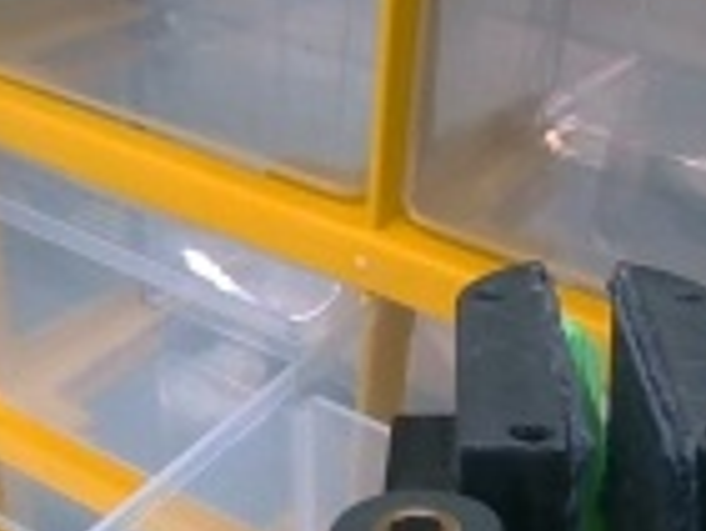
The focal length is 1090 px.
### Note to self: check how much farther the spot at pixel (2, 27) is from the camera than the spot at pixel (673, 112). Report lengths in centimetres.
7.8

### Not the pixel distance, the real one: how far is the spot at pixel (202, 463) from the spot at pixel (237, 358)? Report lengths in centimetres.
6.8

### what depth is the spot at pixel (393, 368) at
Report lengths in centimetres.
21.0

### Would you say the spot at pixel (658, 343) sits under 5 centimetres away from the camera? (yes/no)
No

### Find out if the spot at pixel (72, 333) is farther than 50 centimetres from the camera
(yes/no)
No

